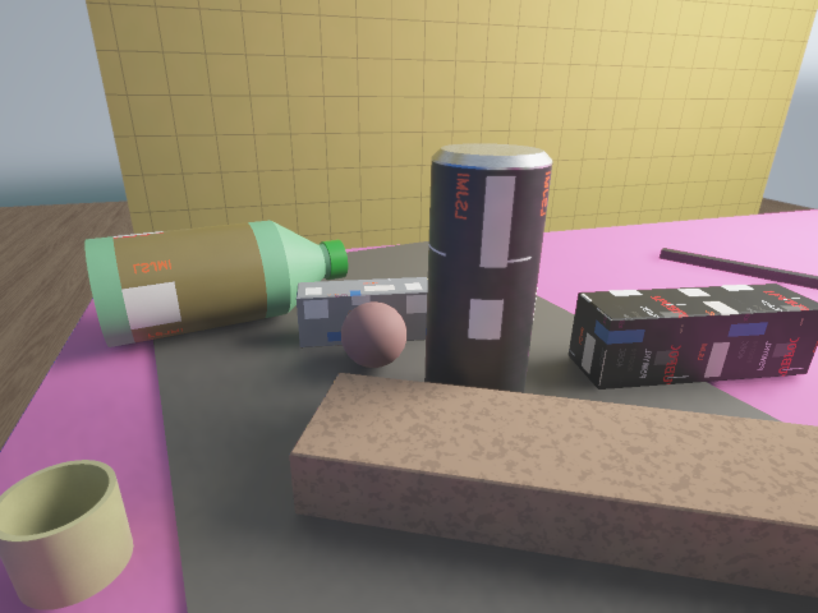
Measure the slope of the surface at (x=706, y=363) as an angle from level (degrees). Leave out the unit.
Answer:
90
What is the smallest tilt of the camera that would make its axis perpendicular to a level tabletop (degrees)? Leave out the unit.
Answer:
66
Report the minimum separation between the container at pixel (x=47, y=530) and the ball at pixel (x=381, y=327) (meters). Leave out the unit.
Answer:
0.14
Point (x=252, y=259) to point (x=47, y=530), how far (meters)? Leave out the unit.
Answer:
0.19
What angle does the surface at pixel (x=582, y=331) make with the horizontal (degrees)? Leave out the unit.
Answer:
90
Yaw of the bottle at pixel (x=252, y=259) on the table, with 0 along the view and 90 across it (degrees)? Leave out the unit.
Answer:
62
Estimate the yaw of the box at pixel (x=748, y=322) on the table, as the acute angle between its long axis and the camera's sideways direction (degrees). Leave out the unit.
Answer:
8
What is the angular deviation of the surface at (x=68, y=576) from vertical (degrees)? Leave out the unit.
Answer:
1
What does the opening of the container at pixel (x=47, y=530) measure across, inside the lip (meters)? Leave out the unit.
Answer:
0.03
